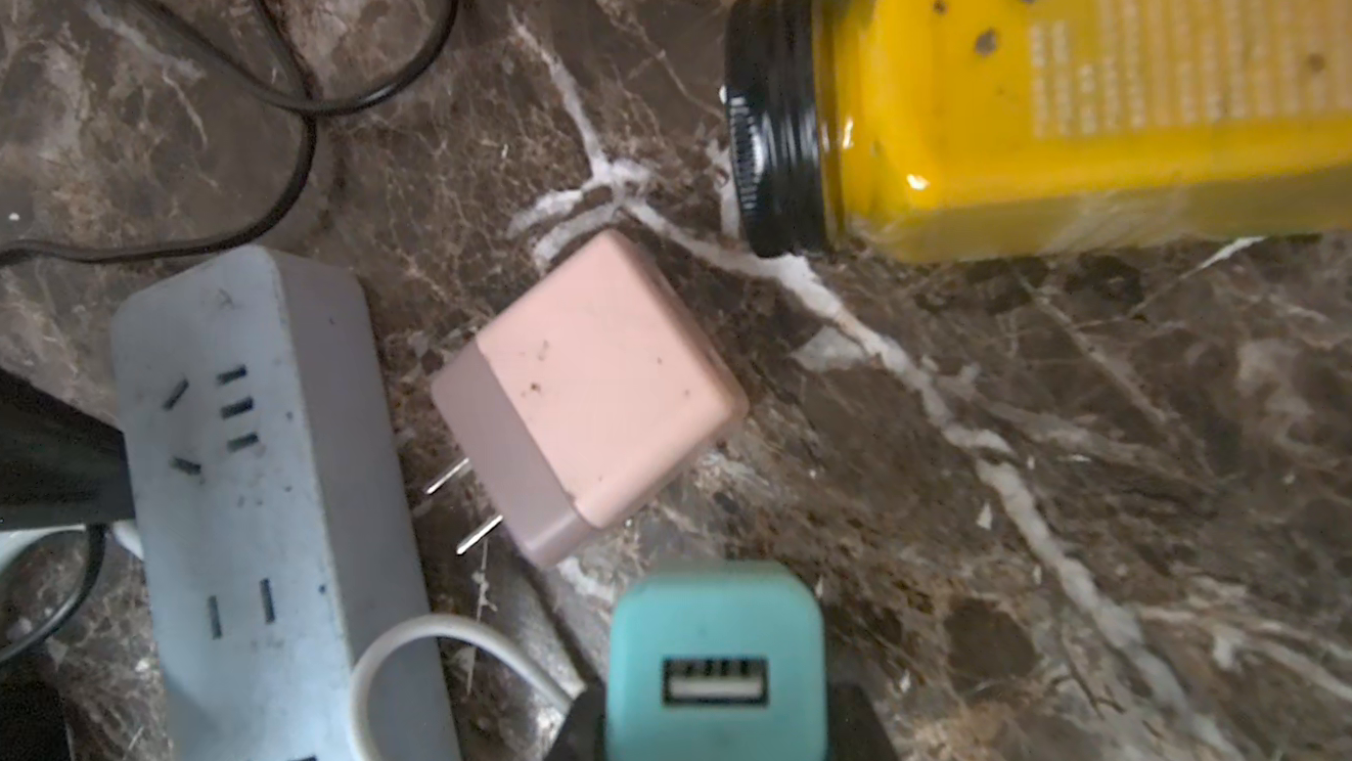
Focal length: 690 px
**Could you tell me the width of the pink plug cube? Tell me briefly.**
Close to 4.7 cm.

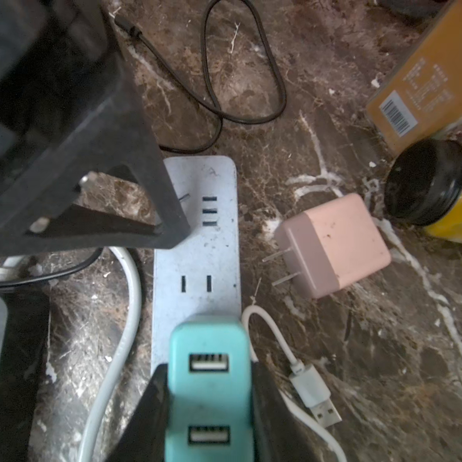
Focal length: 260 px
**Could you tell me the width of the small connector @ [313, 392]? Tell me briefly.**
Close to 1.5 cm.

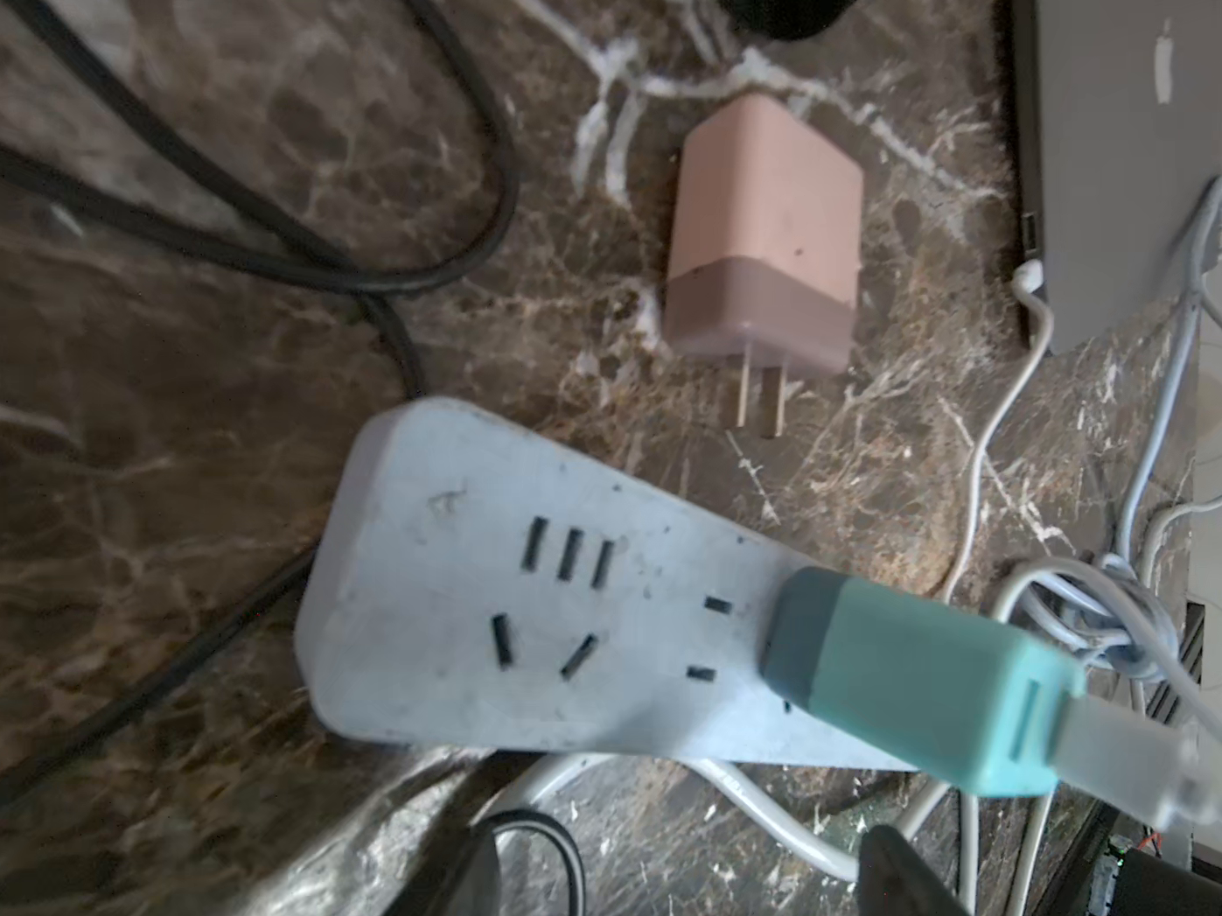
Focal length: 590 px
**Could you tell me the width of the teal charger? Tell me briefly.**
Close to 2.5 cm.

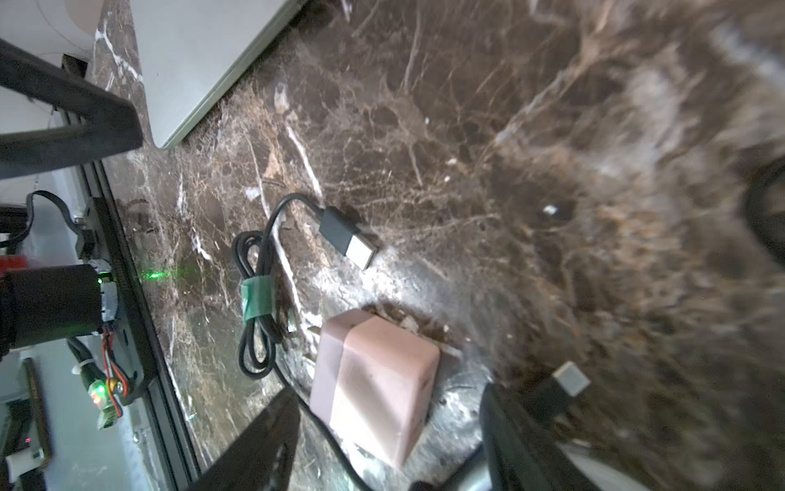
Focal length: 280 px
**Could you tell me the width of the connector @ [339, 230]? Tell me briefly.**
Close to 1.5 cm.

